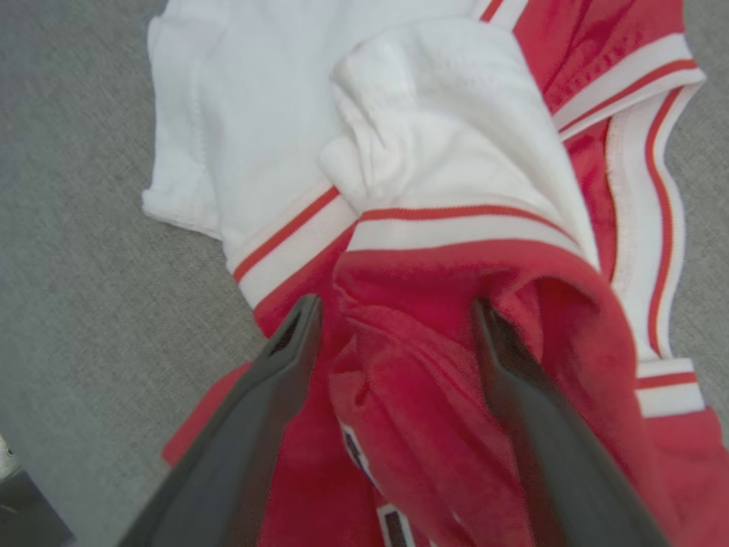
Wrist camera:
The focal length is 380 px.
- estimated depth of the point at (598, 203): 12cm
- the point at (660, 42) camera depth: 11cm
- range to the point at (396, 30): 10cm
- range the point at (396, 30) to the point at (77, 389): 17cm
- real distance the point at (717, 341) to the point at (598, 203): 7cm
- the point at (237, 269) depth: 12cm
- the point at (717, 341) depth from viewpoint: 13cm
